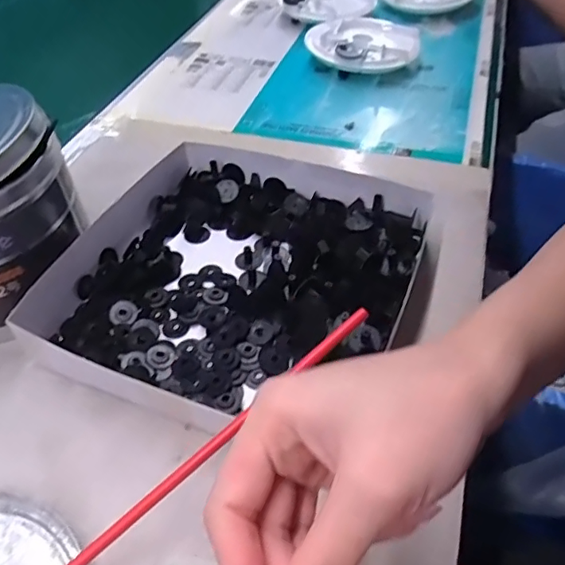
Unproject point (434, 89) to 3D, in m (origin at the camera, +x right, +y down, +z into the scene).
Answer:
(0.160, -0.202, 0.543)

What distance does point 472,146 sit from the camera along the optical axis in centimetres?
46.3

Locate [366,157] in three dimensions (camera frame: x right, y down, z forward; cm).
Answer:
(7.5, -11.2, 46.0)

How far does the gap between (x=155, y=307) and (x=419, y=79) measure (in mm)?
402

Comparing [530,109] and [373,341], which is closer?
[373,341]

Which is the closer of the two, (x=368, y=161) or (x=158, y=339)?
(x=158, y=339)

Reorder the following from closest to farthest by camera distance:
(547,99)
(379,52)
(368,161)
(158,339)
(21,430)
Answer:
(21,430) → (158,339) → (368,161) → (379,52) → (547,99)

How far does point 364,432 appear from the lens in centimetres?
14.6

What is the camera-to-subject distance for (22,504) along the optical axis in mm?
257

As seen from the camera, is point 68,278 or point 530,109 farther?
point 530,109

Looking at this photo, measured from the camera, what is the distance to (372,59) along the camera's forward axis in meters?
0.535

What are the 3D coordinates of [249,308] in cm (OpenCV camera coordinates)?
(-2.2, 1.7, 33.6)

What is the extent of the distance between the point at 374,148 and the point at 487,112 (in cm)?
13.9

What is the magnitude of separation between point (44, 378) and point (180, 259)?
0.408 ft

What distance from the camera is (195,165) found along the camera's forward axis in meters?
0.420

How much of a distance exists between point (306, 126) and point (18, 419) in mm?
353

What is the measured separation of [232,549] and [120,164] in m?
0.394

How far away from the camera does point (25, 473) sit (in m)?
0.268

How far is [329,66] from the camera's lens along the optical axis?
558 mm

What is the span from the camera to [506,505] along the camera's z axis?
0.508 metres

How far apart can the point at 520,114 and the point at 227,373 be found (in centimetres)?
100.1

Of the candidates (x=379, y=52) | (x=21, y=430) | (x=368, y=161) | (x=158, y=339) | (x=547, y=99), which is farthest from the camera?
(x=547, y=99)

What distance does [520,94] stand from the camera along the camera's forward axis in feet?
3.469
